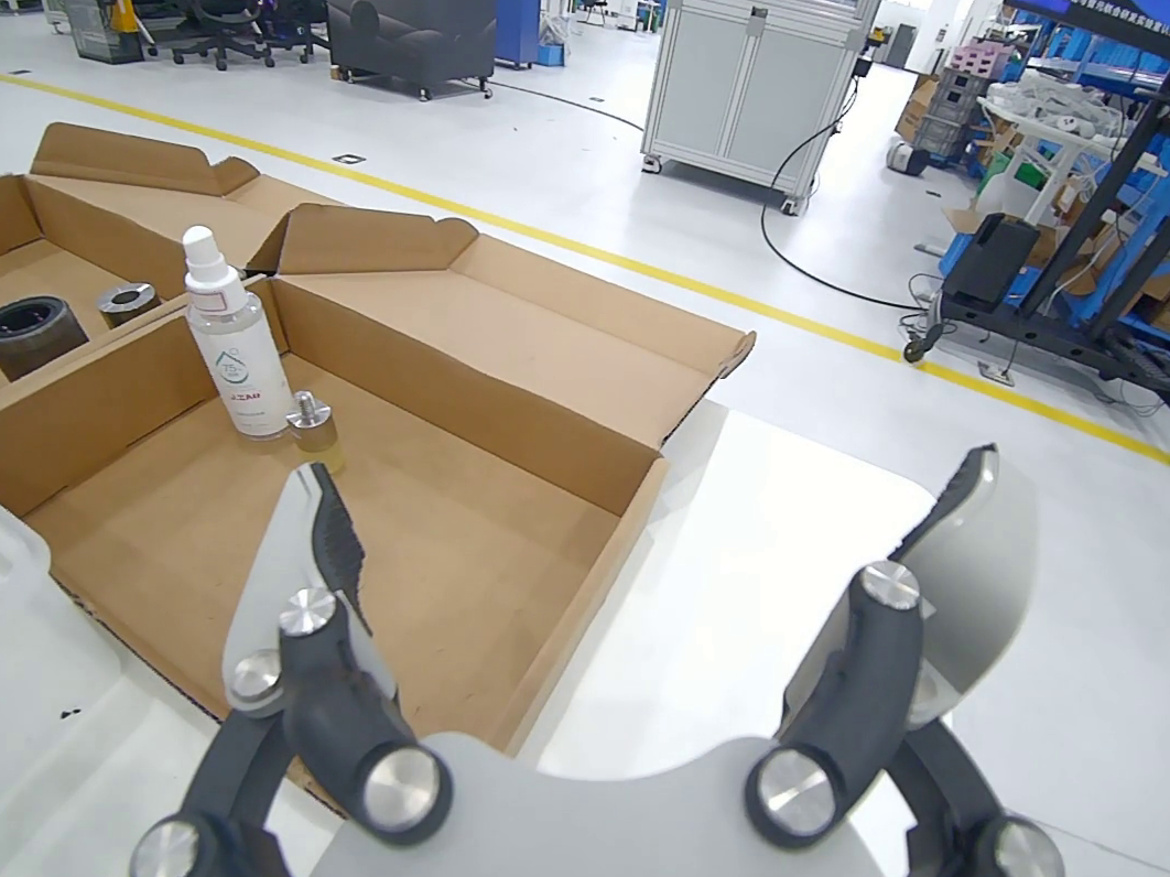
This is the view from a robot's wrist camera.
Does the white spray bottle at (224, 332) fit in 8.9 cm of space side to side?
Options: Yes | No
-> Yes
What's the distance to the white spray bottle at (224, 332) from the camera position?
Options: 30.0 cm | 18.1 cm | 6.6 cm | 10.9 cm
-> 30.0 cm
